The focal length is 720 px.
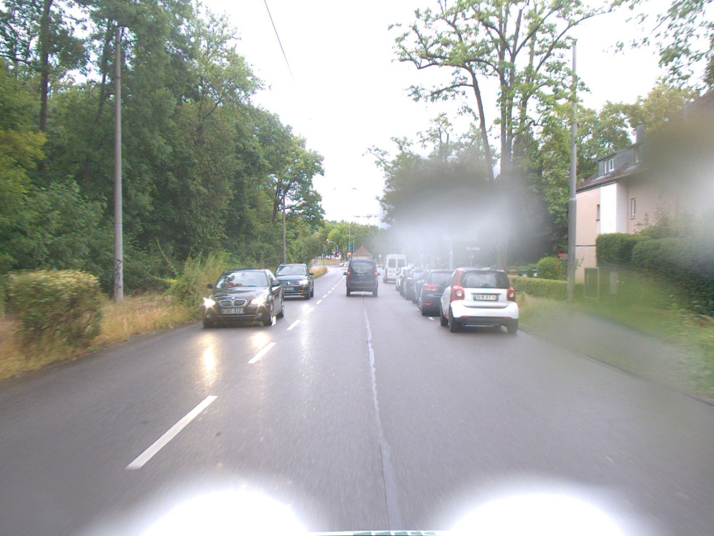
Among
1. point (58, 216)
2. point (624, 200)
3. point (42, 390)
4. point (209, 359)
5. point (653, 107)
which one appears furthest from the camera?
point (653, 107)

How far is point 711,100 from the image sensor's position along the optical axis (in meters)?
17.0

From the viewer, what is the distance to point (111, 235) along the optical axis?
30953mm

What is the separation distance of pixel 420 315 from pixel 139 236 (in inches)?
880

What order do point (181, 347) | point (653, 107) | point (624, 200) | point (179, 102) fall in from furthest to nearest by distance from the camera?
point (653, 107)
point (179, 102)
point (624, 200)
point (181, 347)

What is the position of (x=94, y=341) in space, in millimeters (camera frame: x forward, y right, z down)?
(13998, -5048, 1348)

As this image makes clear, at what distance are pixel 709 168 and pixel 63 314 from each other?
41.1ft

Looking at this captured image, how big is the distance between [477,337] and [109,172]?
965 inches

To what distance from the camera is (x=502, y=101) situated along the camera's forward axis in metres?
25.3

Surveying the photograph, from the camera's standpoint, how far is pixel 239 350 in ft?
43.3

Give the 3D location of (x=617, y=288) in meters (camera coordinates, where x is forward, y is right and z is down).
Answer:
(23.84, 8.68, 0.64)

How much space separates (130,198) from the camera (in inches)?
1441

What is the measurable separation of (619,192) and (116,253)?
87.3 feet

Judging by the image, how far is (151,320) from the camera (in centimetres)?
1804

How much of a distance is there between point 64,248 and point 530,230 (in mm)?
41552

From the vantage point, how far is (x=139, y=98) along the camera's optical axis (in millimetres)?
35614

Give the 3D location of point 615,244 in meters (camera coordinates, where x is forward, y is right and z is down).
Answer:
(25.80, 9.31, -0.78)

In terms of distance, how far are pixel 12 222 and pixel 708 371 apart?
20.5 meters

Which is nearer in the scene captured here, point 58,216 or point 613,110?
point 58,216

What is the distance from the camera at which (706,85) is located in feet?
50.2

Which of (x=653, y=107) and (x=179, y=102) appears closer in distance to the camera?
(x=179, y=102)

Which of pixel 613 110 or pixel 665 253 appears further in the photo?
pixel 613 110

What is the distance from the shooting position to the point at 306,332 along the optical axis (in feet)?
54.2
